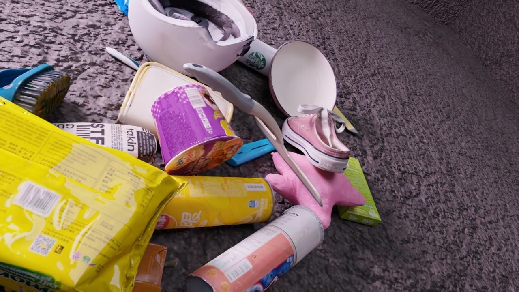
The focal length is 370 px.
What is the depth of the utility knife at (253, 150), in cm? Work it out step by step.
Opposite edges: (226, 162), (271, 143)
Real size across the line of sight: about 8.9 cm
Size in the image = sqrt((271 - 226)^2 + (162 - 143)^2) = 49 px
Depth = focal length * real size / size in the image = 370 * 8.9 / 49 = 67.2 cm
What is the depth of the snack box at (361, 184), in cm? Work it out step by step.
Opposite edges: (349, 156), (375, 225)
Real size across the line of sight: about 14.6 cm
Size in the image = sqrt((375 - 349)^2 + (225 - 156)^2) = 74 px
Depth = focal length * real size / size in the image = 370 * 14.6 / 74 = 73.0 cm
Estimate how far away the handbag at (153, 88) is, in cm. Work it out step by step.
Opposite edges: (131, 82), (230, 122)
Real size across the line of sight: about 16.8 cm
Size in the image = sqrt((230 - 131)^2 + (122 - 82)^2) = 107 px
Depth = focal length * real size / size in the image = 370 * 16.8 / 107 = 58.1 cm
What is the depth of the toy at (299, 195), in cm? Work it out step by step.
Opposite edges: (276, 152), (348, 206)
Real size across the line of sight: about 16.0 cm
Size in the image = sqrt((348 - 276)^2 + (206 - 152)^2) = 90 px
Depth = focal length * real size / size in the image = 370 * 16.0 / 90 = 65.8 cm
